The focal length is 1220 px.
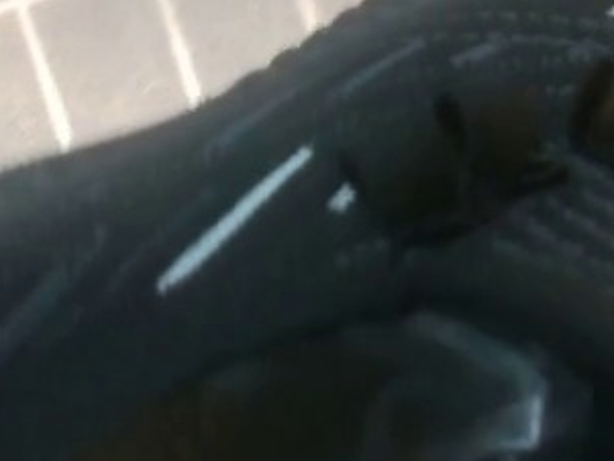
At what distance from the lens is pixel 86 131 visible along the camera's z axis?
0.345 meters

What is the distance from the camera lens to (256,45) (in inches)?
13.95

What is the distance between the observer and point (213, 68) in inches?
13.86

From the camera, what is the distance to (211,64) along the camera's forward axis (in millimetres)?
352

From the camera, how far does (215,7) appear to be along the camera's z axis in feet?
1.155

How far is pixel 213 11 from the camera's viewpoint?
13.85 inches

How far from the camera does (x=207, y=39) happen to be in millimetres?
352

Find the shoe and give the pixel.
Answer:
(196, 235)

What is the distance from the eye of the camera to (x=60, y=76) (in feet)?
1.127
